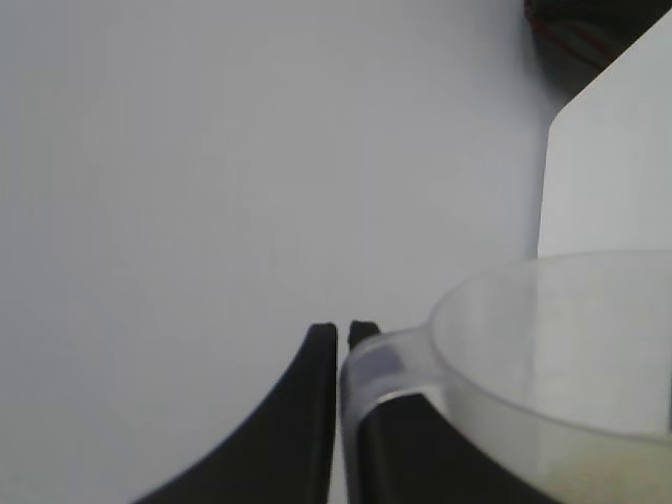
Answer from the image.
**what is distance of pixel [148, 93] to the camera
Give it in centimetres. Answer in JSON.**
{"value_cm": 59.2}

**Can you estimate how far pixel [308, 380] is from pixel [72, 214], in centimetres? Answer in JSON.**
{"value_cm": 52.7}

**i need the depth for pixel [415, 457]
Give it in centimetres. Answer in JSON.**
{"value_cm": 7.0}

